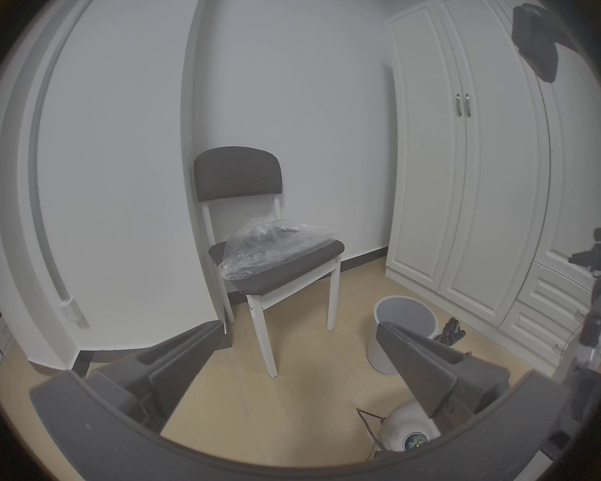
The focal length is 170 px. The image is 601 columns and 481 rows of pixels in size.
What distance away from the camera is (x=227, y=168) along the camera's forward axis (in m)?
0.58

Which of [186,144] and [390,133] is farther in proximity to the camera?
[390,133]

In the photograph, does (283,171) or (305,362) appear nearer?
(305,362)

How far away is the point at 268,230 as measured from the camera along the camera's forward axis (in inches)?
23.90

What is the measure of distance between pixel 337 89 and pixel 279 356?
140.7 cm

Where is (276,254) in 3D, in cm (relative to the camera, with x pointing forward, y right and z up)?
(44.7, -6.3, -3.6)

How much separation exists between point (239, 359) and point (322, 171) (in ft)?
3.30

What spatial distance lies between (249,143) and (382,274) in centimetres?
118.0

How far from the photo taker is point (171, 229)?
1.417ft

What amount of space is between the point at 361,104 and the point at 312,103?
38.1cm

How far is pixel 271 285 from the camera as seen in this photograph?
38.0cm

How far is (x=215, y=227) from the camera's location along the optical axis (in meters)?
0.73

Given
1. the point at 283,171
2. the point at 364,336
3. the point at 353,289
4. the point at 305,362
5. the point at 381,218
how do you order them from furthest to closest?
the point at 381,218
the point at 353,289
the point at 283,171
the point at 364,336
the point at 305,362

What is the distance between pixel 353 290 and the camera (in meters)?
1.01

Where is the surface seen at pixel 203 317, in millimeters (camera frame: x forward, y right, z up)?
(554, -372, -295)

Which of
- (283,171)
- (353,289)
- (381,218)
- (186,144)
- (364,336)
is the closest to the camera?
(186,144)

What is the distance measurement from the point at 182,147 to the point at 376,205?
1209 millimetres

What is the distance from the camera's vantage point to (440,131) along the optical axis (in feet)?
1.91

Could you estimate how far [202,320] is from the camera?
21.84 inches

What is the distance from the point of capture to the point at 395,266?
1.03 meters

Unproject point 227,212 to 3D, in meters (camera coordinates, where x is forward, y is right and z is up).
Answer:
(0.738, -0.336, 0.129)

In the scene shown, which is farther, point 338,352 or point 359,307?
point 359,307

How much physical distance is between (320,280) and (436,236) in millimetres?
758
